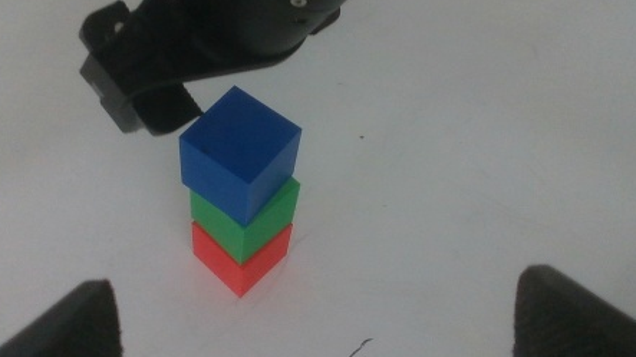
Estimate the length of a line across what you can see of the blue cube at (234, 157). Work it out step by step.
Physical size ≈ 6.6 cm
Edges: (206, 198), (269, 109)
Size in pixels = √((269 − 206)² + (198 − 109)²) = 109 px
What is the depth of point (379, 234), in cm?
52.3
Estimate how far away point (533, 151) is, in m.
0.58
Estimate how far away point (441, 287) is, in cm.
50.1
